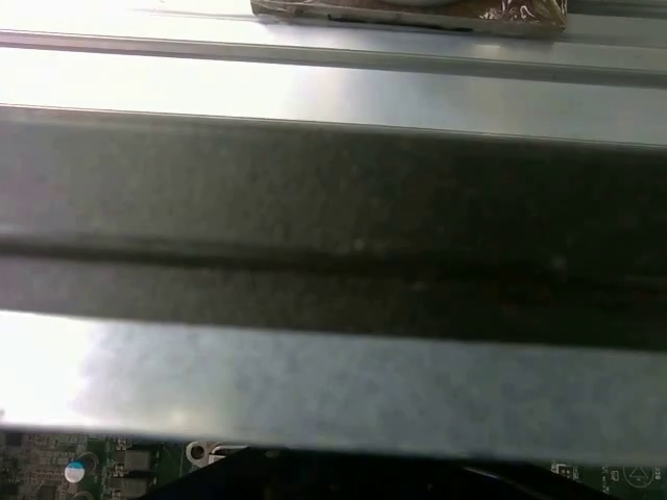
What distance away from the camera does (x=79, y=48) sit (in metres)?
0.210

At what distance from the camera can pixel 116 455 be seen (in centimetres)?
16.4

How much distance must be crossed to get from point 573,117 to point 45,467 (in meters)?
0.286

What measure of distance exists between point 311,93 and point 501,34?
0.103 metres

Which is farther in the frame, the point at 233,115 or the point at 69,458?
the point at 233,115

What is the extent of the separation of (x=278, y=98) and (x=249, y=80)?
0.058 feet

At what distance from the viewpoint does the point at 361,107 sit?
20.8 cm

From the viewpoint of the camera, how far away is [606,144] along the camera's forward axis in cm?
20.5

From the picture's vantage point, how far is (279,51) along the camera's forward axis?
0.691ft

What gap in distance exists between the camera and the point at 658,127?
0.206 meters

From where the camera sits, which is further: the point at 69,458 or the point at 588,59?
the point at 588,59

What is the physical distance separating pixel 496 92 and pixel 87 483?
25.6 cm

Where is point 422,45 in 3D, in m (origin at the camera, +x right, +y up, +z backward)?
(0.047, 0.108, -0.211)

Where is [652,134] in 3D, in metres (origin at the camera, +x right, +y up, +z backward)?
(0.161, 0.060, -0.205)

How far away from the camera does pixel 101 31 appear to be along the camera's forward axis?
0.690ft

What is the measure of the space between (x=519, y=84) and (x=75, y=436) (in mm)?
260

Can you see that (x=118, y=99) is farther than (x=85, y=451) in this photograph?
Yes

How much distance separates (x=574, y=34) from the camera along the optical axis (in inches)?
8.33

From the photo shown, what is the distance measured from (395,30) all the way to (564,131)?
0.100 metres

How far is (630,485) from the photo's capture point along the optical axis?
6.50 inches

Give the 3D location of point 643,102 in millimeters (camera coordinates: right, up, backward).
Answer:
(159, 77, -207)
